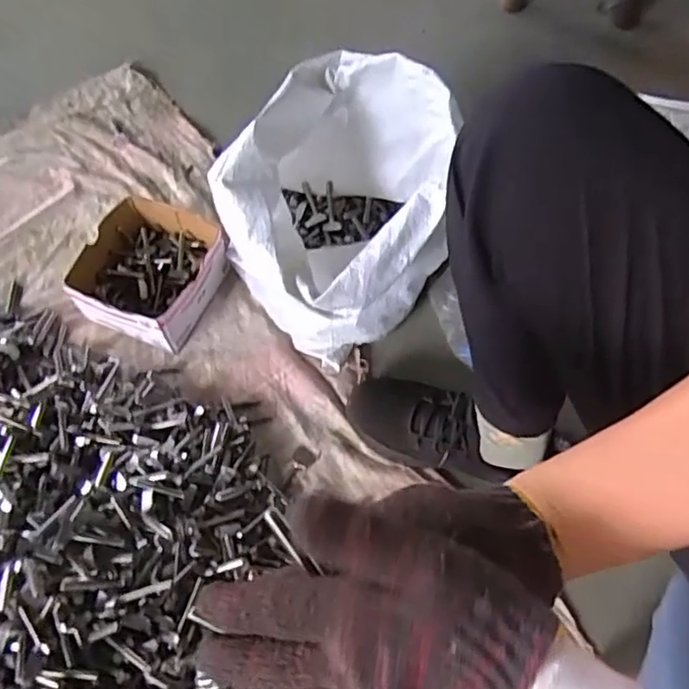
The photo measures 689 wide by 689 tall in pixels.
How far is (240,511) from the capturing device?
0.639m

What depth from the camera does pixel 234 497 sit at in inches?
25.15

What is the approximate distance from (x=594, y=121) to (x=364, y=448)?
423 millimetres

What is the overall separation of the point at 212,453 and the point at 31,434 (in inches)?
7.90

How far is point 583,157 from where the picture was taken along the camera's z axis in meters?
0.390

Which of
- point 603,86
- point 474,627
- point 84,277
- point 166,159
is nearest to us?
point 474,627

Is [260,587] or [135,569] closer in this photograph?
[260,587]

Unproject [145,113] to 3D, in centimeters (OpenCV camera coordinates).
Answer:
(-30.0, -34.9, 93.5)

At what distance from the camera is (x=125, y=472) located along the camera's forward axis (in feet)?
2.097

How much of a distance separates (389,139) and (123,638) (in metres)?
0.558

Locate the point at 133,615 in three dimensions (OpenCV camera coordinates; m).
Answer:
(-0.195, 0.251, 0.573)

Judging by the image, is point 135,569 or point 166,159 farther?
point 166,159

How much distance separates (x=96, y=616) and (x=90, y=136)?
0.666 meters

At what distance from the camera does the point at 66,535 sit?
0.585 m

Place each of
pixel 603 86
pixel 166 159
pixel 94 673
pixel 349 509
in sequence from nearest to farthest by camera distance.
pixel 349 509
pixel 603 86
pixel 94 673
pixel 166 159

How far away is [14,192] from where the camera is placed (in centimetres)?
87.0

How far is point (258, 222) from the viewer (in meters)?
0.562

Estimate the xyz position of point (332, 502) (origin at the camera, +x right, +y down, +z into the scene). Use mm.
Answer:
(-5, 67, 264)

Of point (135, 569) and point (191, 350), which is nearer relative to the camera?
point (135, 569)

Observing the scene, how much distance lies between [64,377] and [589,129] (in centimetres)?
59.4

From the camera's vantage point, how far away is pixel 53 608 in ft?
1.849

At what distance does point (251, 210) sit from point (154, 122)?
1.535 feet

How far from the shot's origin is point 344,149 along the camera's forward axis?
2.307 ft
